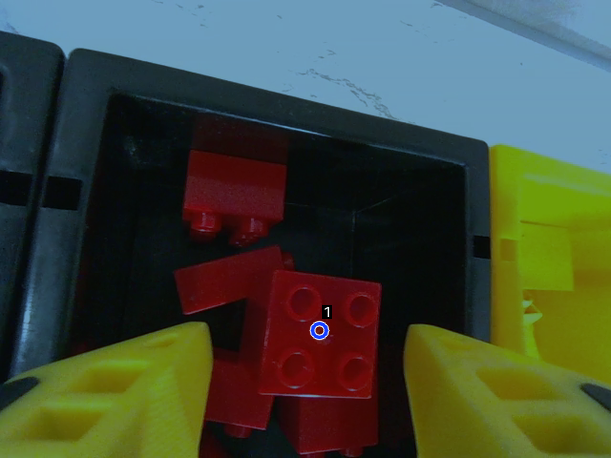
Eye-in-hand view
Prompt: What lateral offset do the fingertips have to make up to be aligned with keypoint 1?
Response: 0.3 cm to the right

